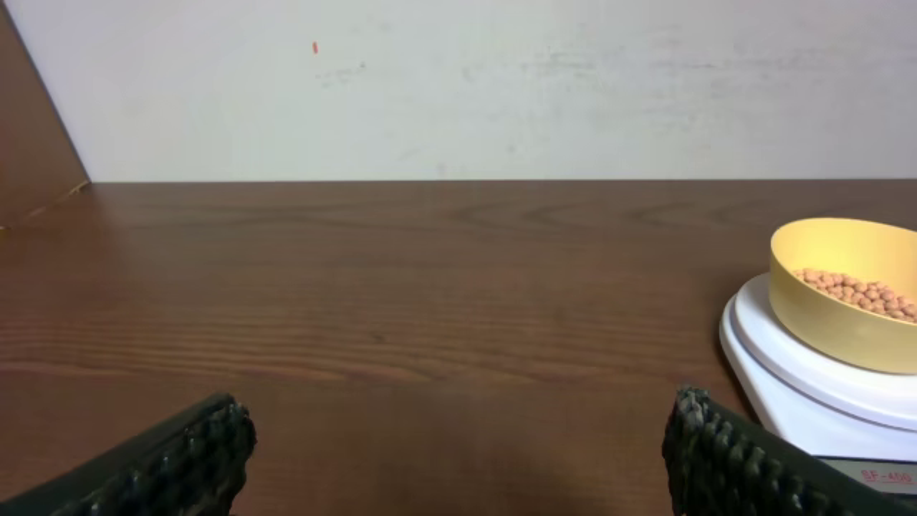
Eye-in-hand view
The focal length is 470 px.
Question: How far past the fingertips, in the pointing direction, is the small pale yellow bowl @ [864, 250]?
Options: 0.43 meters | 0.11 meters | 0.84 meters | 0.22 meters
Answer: 0.22 meters

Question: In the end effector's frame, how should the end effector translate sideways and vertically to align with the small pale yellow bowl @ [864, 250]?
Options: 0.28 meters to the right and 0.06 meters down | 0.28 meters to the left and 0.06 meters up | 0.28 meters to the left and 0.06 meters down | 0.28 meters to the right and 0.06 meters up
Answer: 0.28 meters to the right and 0.06 meters down

